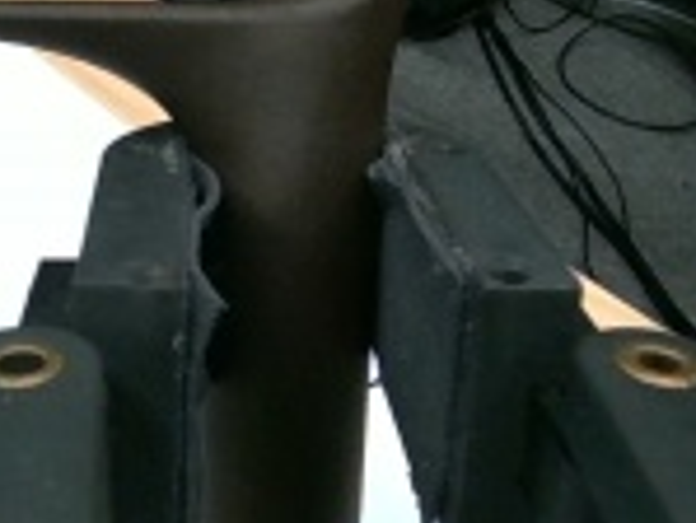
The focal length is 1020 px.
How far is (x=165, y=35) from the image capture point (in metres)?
0.088

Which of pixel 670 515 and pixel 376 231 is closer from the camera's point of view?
pixel 670 515

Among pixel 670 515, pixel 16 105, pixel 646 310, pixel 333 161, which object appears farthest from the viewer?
pixel 646 310

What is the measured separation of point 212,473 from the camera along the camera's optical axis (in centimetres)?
9.9

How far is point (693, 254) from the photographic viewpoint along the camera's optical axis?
1402 millimetres

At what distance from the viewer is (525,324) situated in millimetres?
76

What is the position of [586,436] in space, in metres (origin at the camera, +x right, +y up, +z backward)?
(0.015, -0.011, -0.070)

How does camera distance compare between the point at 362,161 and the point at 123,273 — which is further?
the point at 362,161

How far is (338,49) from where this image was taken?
0.090 meters

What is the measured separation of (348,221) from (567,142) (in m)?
1.484

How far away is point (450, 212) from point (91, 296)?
31 mm

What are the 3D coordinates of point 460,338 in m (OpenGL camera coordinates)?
(0.008, -0.005, -0.077)

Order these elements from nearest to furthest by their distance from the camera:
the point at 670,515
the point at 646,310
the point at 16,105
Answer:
the point at 670,515, the point at 16,105, the point at 646,310

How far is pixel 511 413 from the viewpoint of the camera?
0.258 ft

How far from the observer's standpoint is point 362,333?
9.9 centimetres

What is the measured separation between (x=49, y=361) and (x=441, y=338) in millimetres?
29

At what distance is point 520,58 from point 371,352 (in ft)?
5.372

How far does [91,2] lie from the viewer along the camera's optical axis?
0.088 m

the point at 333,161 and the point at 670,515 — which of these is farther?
the point at 333,161

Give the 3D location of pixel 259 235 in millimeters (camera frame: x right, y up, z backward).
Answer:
(-8, 2, -94)

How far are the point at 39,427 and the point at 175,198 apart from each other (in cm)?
2.7

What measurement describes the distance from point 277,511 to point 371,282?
23mm

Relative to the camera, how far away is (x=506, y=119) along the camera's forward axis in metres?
1.564
